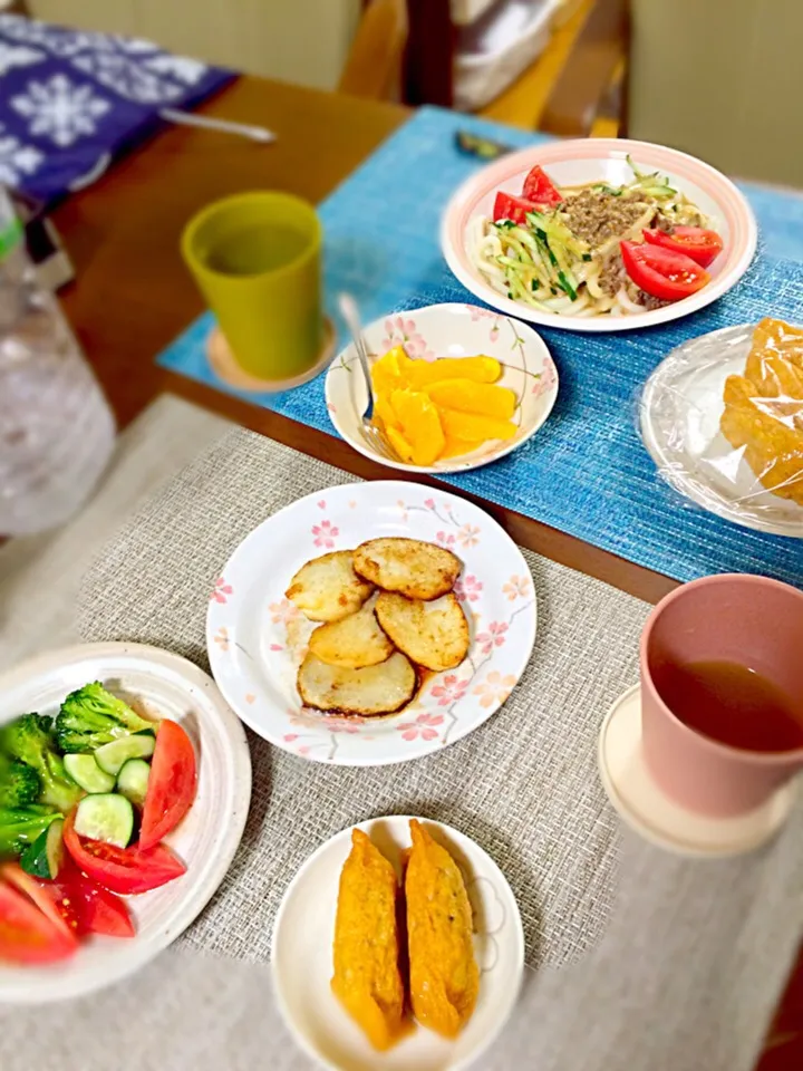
The inari sushi at (369, 943) — how wide is it in reality, in mm?
Answer: About 32 mm
To pick up the ceramic bowl with orange slices at (444, 386), how wide is it across, in mm?
Answer: About 153 mm
To pick up the small floral bowl at (448, 343), how wide is it across, in mm?
Answer: About 154 mm
how wide the white plate with cherry blossom pattern at (284, 633) is, in mm?
Answer: About 199 mm
